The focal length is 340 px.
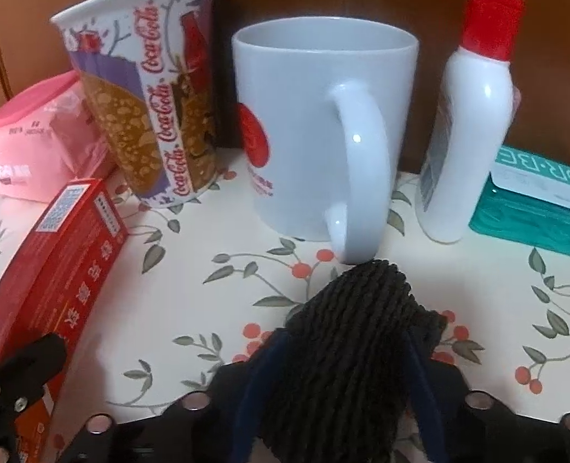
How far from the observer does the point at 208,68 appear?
0.162 metres

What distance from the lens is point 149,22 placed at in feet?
0.383

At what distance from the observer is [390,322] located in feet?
0.376

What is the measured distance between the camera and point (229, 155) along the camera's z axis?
23.0 centimetres

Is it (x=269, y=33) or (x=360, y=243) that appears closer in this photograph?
(x=360, y=243)

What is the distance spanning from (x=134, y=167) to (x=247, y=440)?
0.497 ft

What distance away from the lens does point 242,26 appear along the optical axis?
6.87 inches

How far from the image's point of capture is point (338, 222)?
0.150 meters

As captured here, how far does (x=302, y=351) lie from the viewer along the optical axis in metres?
0.114

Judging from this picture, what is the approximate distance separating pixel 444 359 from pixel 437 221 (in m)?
0.069

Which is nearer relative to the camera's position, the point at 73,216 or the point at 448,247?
the point at 73,216

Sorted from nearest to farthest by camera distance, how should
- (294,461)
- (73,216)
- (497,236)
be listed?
(294,461) → (73,216) → (497,236)

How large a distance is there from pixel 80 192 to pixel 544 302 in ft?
0.808

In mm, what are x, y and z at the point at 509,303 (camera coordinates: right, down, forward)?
(108, 34, 135)

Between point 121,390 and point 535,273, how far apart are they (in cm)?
21.4

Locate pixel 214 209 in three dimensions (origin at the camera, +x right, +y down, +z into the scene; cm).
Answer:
(-4.1, -1.3, 19.4)

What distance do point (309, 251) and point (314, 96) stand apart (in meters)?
0.078

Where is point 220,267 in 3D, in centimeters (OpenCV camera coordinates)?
(-3.2, 1.7, 16.4)

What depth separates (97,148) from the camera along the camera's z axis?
19.5 centimetres

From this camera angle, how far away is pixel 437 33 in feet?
0.480

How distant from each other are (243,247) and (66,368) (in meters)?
0.111

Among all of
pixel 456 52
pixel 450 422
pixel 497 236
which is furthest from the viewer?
pixel 497 236

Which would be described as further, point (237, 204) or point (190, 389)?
point (237, 204)
